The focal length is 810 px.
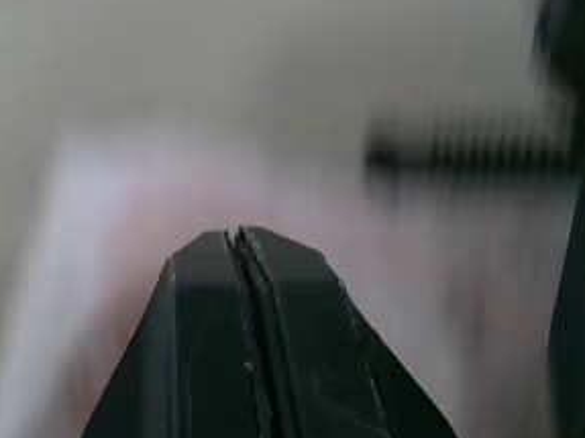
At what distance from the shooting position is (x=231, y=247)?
0.288 ft

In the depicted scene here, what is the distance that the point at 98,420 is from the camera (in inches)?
2.57

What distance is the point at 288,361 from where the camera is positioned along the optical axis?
0.224 feet

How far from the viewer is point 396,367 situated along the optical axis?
2.79 inches

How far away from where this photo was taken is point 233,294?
0.08 meters

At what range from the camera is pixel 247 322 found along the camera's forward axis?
0.239 feet

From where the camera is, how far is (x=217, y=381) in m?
0.07

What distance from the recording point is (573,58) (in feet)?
0.38

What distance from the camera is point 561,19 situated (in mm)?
115

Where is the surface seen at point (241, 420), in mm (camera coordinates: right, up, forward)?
(-4, -16, 63)
